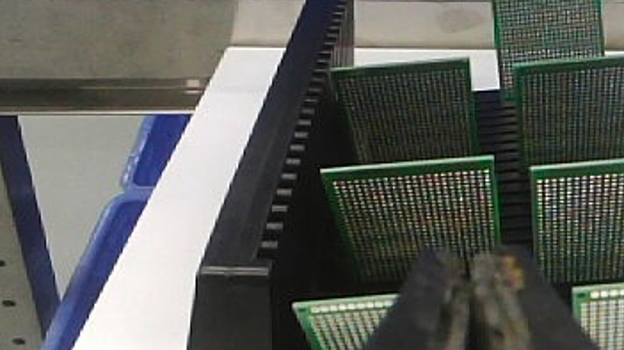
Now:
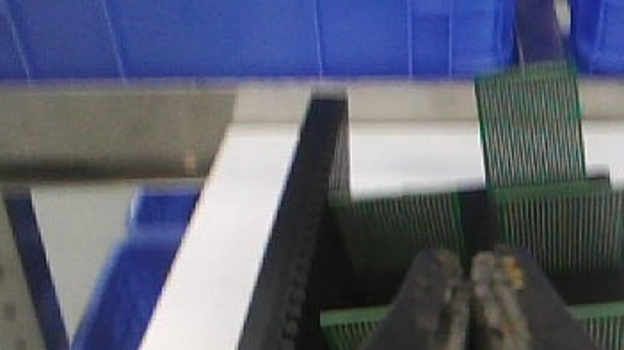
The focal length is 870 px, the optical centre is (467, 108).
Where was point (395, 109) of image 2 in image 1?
[402, 27]
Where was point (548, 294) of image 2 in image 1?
on the gripper
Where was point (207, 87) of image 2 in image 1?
out of view
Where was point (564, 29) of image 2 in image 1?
out of view
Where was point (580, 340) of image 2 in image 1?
on the gripper
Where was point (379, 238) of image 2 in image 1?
[384, 114]
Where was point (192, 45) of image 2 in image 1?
out of view
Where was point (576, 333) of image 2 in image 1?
on the gripper
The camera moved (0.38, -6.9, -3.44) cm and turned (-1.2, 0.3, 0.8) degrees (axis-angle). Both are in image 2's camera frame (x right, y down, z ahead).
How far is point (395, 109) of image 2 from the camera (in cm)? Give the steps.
In image 1: (402, 27)
Lens distortion: small
Corrected for the turn = (402, 27) rotated by (1.2, -0.3, -0.8) degrees = (396, 9)
Disparity in y = 9 - 109 = -100 px
Pixels from centre = 9 - 108 = -99 px
Depth = (focal length · move down - pixels from centre · move ahead) / disparity = (870 · (-6.9) - (-99) · (-3.44)) / (-100) = (-6003 - 340.56) / (-100) = -6343.56 / (-100) = 63.4 cm
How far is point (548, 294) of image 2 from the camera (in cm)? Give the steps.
In image 1: it moves with the camera, so can't triangulate
Depth ≈ 10.6 cm
